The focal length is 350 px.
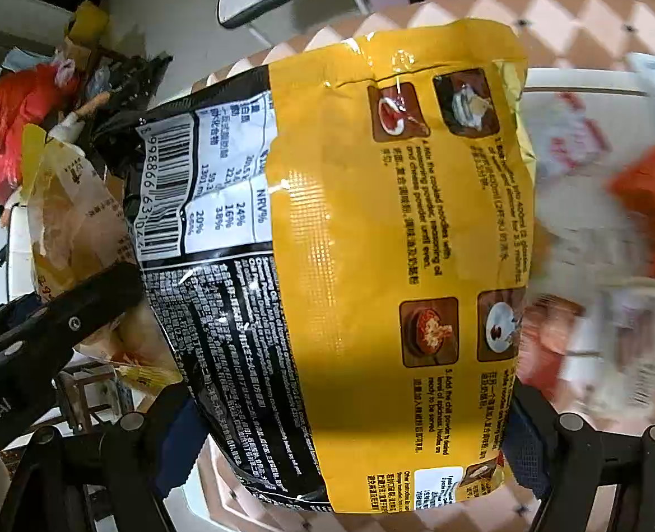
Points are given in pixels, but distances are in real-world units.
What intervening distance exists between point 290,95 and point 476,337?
7.3 cm

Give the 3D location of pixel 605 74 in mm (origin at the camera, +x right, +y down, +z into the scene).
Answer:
(200, -139, 161)

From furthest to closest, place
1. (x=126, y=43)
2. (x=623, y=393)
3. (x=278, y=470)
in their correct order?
(x=126, y=43), (x=623, y=393), (x=278, y=470)

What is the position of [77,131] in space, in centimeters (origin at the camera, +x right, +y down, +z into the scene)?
(-118.7, -61.2, 121.9)

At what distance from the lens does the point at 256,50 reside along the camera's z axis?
1211 millimetres

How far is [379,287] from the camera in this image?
0.073 m

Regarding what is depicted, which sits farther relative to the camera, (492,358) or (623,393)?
(623,393)

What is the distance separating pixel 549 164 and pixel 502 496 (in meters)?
0.253

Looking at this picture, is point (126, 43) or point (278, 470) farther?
point (126, 43)

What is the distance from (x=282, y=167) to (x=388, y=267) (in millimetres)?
32

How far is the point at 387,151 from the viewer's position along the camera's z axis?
72mm

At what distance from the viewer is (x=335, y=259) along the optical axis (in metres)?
0.072

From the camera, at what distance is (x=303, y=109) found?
77 mm

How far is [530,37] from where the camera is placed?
18.7cm

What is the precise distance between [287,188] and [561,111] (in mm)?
222

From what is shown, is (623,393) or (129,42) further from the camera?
(129,42)

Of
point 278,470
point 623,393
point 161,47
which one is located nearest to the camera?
point 278,470

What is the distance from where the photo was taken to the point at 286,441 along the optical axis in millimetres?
87

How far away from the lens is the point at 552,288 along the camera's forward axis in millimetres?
193

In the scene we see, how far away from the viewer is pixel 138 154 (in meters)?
0.084

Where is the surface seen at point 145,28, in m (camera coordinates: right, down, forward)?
(-1.280, -1.598, 1.718)

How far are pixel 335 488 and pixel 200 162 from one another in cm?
10.1

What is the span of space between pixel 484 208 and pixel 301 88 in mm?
53
